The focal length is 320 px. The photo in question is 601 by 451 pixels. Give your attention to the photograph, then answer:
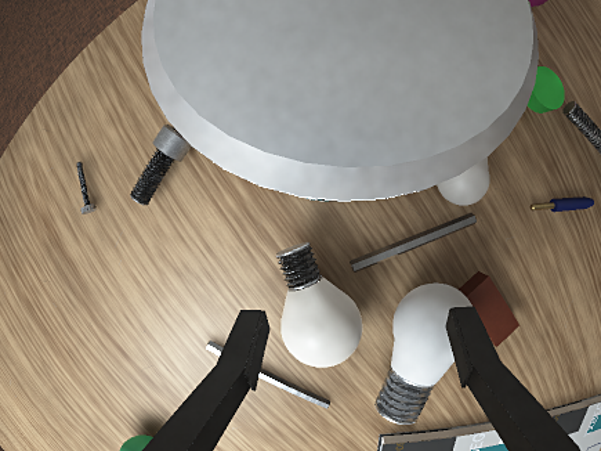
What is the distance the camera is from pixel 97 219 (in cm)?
16.7

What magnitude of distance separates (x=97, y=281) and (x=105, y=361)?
0.177ft

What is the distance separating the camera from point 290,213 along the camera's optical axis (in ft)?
0.529

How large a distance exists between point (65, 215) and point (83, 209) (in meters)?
0.027

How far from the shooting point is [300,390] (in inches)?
6.46

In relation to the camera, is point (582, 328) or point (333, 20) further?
point (582, 328)

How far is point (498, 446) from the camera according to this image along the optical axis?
156 mm

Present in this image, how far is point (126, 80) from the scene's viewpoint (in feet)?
0.526

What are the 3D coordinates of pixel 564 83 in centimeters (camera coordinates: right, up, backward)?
(16.5, 10.0, -14.6)

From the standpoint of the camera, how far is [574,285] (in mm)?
155

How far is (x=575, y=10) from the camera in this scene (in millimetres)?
139

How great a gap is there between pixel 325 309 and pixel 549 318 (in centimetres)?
15.4

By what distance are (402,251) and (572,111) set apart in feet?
0.446

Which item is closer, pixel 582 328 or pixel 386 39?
pixel 386 39

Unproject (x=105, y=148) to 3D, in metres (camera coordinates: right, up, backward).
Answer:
(-0.115, 0.046, -0.164)

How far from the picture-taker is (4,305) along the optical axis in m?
0.177

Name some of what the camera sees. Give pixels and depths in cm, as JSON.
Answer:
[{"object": "bulb", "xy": [315, 311], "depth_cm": 13.0}, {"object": "bolt", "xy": [159, 163], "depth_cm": 14.9}, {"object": "can", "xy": [341, 54], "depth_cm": 3.7}, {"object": "block", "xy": [489, 307], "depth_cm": 14.7}]
